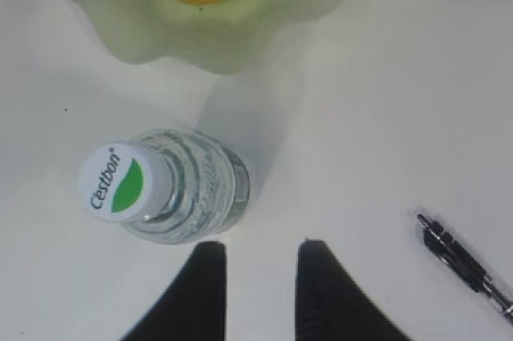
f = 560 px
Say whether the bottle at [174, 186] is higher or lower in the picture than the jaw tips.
Higher
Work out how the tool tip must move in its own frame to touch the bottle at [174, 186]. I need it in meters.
0.034 m to the left, 0.031 m down and 0.109 m forward
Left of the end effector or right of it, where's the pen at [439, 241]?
Right
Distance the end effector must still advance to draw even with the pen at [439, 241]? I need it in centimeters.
20.5 cm
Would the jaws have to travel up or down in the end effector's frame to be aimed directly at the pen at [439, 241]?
Down
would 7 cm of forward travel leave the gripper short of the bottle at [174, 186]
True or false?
True
